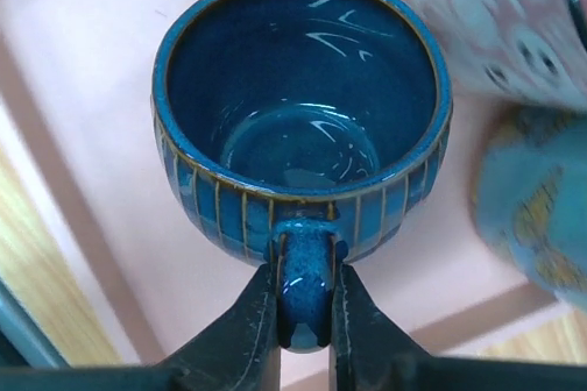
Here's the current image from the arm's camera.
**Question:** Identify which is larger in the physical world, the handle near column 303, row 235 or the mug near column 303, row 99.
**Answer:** mug

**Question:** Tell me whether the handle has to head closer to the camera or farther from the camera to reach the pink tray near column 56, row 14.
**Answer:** farther

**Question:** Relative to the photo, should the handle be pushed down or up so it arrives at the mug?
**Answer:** up

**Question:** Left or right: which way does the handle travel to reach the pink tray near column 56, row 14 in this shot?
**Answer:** left

